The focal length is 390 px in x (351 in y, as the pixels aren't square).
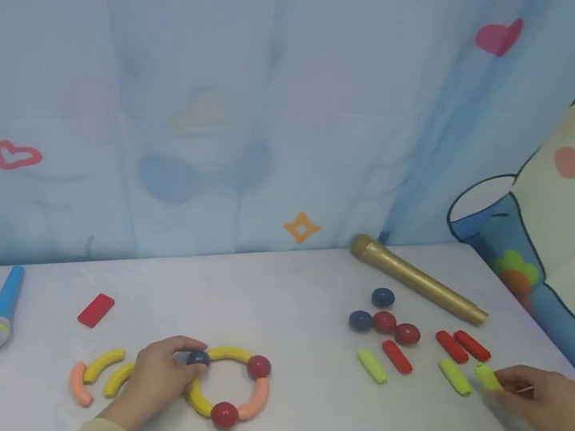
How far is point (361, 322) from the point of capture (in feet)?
2.124

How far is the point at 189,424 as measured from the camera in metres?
0.493

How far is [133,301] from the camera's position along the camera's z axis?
0.629 metres

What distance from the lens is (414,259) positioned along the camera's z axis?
0.851 m

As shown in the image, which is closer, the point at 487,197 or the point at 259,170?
the point at 259,170

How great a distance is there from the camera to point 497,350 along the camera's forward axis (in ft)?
2.159

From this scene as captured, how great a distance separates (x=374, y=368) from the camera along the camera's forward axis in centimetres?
59.9

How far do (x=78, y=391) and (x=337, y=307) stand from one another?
1.402 feet

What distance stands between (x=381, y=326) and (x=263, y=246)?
0.254m

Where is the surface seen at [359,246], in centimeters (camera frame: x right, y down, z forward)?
(12.4, 6.3, 75.8)

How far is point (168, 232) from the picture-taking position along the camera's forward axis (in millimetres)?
685

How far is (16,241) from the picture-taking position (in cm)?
62.4

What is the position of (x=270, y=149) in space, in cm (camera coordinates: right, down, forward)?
(-2.7, -10.5, 57.2)

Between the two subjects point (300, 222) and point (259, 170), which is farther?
point (300, 222)

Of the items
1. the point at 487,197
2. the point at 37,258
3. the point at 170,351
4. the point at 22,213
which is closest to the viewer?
the point at 170,351

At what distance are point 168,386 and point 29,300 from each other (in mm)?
319

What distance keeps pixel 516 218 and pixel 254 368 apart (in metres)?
0.565

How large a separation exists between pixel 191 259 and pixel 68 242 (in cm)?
23.9

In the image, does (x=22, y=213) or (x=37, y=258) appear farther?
(x=37, y=258)

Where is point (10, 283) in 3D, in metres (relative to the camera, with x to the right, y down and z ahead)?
(-0.480, 0.132, 0.600)

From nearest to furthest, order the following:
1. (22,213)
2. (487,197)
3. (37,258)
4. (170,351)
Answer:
(170,351) → (22,213) → (37,258) → (487,197)

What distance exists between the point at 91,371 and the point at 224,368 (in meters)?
0.192

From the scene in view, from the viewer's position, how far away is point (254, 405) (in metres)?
0.526
